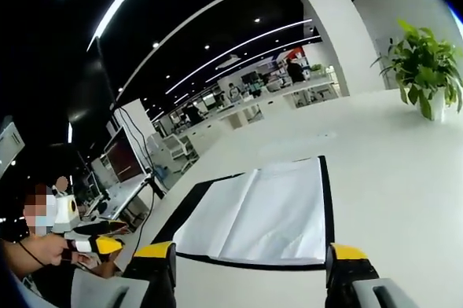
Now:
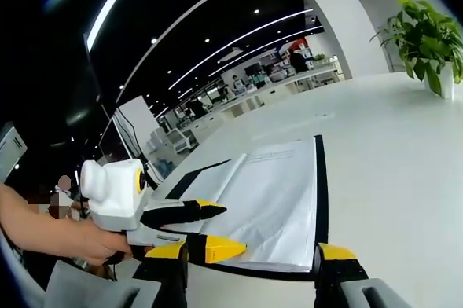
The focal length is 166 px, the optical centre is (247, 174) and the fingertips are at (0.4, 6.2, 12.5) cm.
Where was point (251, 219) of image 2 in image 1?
[274, 227]
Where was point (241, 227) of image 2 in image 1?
[267, 233]
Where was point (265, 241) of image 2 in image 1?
[290, 243]
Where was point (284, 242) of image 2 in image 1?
[305, 243]
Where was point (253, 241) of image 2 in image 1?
[280, 243]
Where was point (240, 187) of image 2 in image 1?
[259, 200]
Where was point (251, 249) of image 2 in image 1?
[280, 249]
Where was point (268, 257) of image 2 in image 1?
[295, 254]
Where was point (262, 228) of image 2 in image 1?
[285, 233]
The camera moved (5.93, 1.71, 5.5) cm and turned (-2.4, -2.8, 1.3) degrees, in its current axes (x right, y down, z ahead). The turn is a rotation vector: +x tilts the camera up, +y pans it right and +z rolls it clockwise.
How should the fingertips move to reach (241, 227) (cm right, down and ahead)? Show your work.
In image 1: (267, 233)
Lens distortion: small
With the camera's turn undone = (267, 233) rotated by (2.4, 2.8, -1.3) degrees = (276, 225)
Shift in x = 276 − 241 = 35 px
Pixels from centre = 276 − 247 = 29 px
Depth = (focal length × move right − pixels from centre × move ahead) ÷ shift = (166 × 5.93 − 29 × 5.5) ÷ 35 = (984.38 − 159.5) ÷ 35 = 824.88 ÷ 35 = 23.6 cm
Right of the camera ≈ -0.8 cm
Down from the camera ≈ 7.7 cm
Offset = (right, down, depth) − fingertips = (-0.8, 7.7, 23.6) − (0.4, 6.2, 12.5) = (-1.2, 1.5, 11.1) cm
Between the fingers? no
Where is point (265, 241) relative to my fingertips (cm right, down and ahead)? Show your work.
In image 1: (290, 243)
Lens distortion: too large to triangulate
Depth ≈ 18.0 cm
Right of the camera ≈ 2.1 cm
Down from the camera ≈ 7.7 cm
Offset = (right, down, depth) − fingertips = (2.1, 7.7, 18.0) − (0.4, 6.2, 12.5) = (1.7, 1.5, 5.5) cm
Between the fingers? no
